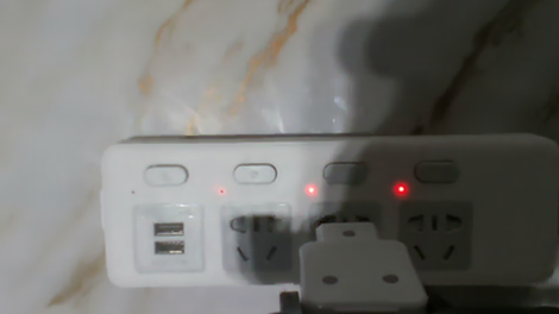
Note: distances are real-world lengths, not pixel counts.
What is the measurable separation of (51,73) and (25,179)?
0.057 metres

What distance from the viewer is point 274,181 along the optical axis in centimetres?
25.0

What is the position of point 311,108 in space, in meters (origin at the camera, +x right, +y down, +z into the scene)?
(0.016, -0.025, 0.279)

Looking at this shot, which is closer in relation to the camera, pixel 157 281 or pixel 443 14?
pixel 157 281

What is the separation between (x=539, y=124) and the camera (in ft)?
0.920

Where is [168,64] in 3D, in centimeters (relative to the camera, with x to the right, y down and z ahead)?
(-5.7, -4.7, 27.6)

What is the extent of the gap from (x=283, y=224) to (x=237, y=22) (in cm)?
10.5

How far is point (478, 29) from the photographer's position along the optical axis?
0.276m

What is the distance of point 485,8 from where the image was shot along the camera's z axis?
275mm

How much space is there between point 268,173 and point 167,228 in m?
0.055

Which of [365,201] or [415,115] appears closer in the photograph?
[365,201]

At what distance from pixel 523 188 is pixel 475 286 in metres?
0.064

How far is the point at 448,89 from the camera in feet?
0.914

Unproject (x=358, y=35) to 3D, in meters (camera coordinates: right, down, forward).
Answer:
(0.040, -0.061, 0.276)

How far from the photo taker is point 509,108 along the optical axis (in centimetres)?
28.0

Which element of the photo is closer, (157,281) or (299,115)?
(157,281)

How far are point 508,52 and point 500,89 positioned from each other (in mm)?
18

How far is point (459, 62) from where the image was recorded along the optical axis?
0.277 metres

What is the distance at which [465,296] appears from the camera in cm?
28.7

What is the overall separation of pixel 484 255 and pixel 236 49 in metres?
0.157

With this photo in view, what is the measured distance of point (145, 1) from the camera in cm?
27.4
